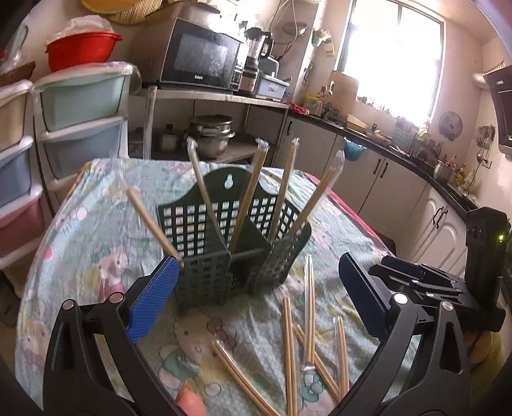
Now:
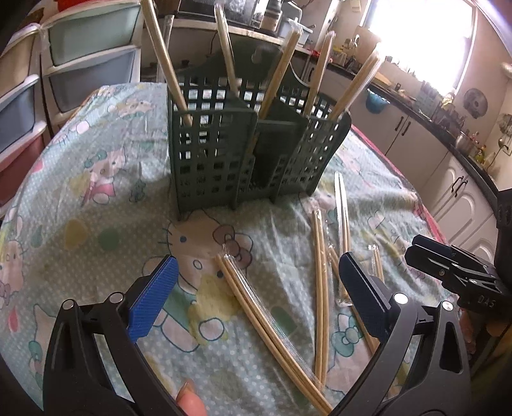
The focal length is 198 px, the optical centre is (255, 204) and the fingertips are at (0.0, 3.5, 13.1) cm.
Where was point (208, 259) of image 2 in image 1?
[205, 344]
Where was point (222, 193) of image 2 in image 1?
[211, 296]
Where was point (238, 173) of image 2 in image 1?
[221, 286]
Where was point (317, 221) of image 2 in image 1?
[287, 307]
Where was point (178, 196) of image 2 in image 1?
[177, 300]
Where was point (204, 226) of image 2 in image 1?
[199, 320]
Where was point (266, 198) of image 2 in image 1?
[246, 292]
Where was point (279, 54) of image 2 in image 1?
[248, 175]
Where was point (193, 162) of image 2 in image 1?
[187, 284]
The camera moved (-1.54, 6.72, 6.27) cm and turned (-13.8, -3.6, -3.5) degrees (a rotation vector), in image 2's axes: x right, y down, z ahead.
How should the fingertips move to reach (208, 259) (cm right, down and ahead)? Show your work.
In image 1: (205, 344)
Lens distortion: too large to triangulate
Estimated depth ≈ 16.0 cm
Right of the camera ≈ -3.9 cm
Down from the camera ≈ 4.7 cm
Offset = (right, down, depth) - fingertips = (-3.9, 4.7, 16.0) - (0.0, 3.5, 13.1) = (-3.9, 1.2, 2.9) cm
Between the fingers? no
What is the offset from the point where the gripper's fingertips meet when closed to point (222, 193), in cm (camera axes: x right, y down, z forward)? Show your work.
In image 1: (211, 296)
Lens distortion: too large to triangulate
Estimated depth ≈ 19.0 cm
Right of the camera = (x - centre x) × depth / focal length = (222 - 255) × 19.0 / 198 = -3.2 cm
Down from the camera = (y - centre y) × depth / focal length = (193 - 204) × 19.0 / 198 = -1.1 cm
Offset = (right, down, depth) - fingertips = (-3.2, -1.1, 19.0) - (0.0, 3.5, 13.1) = (-3.2, -4.6, 5.9) cm
Between the fingers? no
